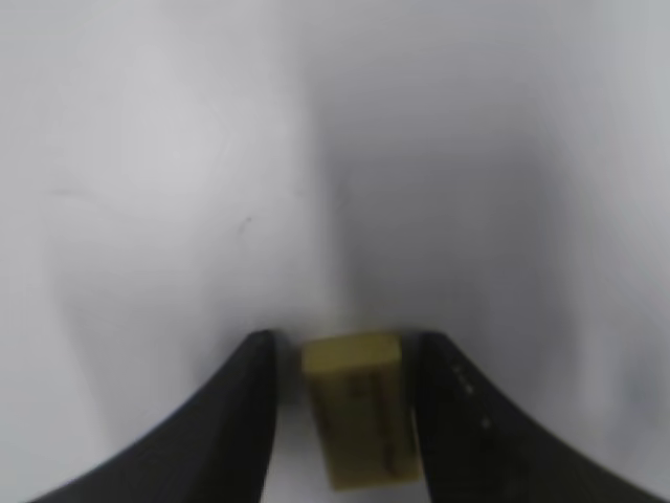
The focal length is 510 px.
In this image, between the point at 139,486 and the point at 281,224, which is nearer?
the point at 139,486

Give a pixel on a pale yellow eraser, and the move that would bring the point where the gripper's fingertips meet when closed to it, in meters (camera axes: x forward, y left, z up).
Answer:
(361, 420), offset (-0.010, -0.003, -0.008)

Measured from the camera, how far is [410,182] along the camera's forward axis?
10.5cm

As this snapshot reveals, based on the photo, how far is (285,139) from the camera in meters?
0.10

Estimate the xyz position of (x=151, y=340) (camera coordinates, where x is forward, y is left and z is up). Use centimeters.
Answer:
(11.6, 4.1, -2.4)

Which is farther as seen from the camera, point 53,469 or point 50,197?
point 53,469

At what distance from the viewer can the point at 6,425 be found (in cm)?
12.3

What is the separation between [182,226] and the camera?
10.8 centimetres

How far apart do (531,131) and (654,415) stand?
0.248 feet

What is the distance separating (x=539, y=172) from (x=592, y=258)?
0.075ft

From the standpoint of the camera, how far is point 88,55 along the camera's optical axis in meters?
0.10

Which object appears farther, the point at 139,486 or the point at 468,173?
the point at 468,173

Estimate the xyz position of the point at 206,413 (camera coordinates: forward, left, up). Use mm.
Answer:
(83, 21, -29)

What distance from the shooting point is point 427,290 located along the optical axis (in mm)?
113

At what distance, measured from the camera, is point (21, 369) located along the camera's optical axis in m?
0.12

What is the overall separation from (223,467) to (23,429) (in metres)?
0.08

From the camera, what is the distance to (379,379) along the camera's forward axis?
0.11 meters

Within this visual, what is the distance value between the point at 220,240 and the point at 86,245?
0.03 m
